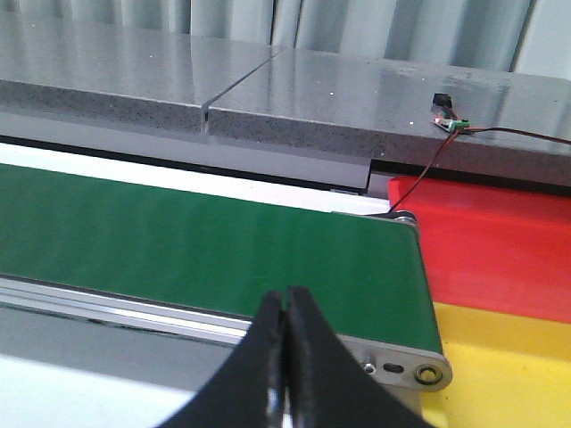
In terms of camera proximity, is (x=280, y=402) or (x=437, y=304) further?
(x=437, y=304)

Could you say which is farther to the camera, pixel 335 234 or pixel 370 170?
pixel 370 170

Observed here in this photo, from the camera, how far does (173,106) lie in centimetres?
57.2

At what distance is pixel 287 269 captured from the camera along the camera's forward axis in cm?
31.4

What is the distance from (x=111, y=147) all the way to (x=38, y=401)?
16.33 inches

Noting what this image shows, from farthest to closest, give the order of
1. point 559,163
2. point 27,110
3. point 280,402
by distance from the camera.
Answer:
point 27,110 > point 559,163 > point 280,402

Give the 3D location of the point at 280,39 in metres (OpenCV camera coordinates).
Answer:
(-0.005, -0.432, 1.163)

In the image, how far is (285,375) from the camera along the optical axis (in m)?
0.09

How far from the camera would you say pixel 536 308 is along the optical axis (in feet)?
1.32

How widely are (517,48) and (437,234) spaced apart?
33.93 inches

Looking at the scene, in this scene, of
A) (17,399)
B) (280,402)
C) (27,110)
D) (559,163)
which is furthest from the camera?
(27,110)

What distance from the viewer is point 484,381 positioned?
327mm

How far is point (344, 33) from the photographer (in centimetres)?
116.4

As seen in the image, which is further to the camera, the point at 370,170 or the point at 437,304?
the point at 370,170

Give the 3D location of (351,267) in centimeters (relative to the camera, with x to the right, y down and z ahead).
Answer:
(5.0, 4.7, 32.3)

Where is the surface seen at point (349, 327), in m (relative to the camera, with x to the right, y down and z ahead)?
(0.040, 0.075, 0.267)

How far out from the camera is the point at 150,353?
0.32 meters

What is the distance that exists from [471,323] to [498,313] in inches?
0.85

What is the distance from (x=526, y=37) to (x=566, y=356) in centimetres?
99.3

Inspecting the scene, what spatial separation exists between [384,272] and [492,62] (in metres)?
1.04

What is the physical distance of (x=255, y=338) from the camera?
87mm

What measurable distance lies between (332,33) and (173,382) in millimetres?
1064

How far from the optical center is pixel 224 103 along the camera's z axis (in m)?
0.58
